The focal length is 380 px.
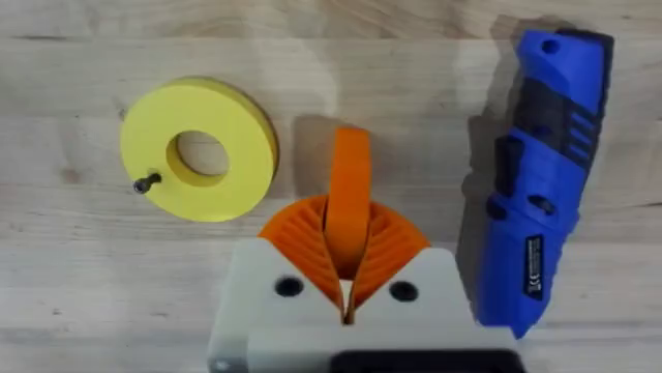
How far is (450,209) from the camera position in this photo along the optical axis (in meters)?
0.26

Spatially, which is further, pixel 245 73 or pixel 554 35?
pixel 245 73

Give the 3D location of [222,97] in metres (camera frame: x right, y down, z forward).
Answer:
(-0.061, -0.045, 0.206)

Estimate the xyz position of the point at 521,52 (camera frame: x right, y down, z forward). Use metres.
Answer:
(0.094, -0.065, 0.192)

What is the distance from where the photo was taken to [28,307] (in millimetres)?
301

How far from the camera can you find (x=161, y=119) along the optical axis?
0.693 ft

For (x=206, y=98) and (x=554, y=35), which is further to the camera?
(x=206, y=98)

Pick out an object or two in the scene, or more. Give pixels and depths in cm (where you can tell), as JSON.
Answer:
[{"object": "ring", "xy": [199, 164]}, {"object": "screwdriver", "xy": [538, 177], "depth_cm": 20.8}, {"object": "small dark screw", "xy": [145, 185], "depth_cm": 21.7}]

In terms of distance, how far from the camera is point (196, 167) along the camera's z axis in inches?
9.50

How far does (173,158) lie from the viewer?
0.23 meters

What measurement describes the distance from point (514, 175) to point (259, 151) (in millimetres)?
147

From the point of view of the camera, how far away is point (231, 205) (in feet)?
0.79

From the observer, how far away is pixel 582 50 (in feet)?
0.58

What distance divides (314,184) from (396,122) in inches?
2.62

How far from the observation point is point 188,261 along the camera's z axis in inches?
11.05

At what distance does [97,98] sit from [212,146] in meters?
0.07

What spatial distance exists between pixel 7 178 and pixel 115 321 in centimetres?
13.8

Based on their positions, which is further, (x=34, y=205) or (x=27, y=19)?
(x=34, y=205)
